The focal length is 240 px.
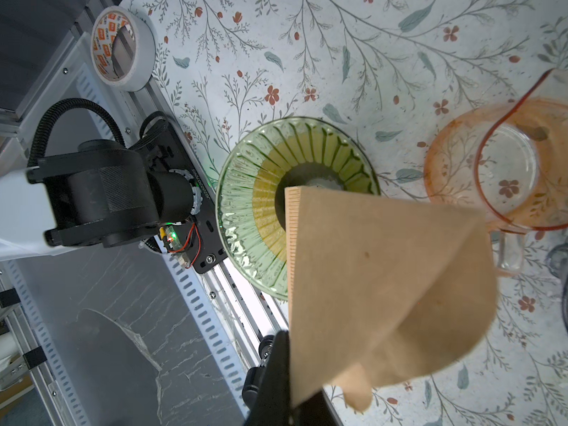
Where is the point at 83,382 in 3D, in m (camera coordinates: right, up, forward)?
(-0.368, -0.293, 0.458)

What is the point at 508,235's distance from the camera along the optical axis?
16.2cm

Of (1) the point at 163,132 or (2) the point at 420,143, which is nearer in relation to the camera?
(2) the point at 420,143

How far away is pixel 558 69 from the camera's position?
194 mm

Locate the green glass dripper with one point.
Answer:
(243,199)

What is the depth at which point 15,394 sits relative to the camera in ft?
1.771

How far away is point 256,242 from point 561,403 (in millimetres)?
322

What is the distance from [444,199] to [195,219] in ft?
0.963

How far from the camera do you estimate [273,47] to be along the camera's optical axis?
0.900 ft

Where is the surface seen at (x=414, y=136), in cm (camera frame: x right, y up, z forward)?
(13.2, 7.3, 23.7)

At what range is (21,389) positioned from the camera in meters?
0.531

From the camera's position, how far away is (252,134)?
13.5cm

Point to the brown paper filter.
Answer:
(387,288)

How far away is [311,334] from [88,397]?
0.608 m

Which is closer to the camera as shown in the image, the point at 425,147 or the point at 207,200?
the point at 425,147

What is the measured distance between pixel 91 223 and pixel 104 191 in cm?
2.5

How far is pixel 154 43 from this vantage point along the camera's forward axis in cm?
32.8

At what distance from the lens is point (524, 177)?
211 millimetres

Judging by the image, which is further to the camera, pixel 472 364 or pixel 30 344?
pixel 30 344
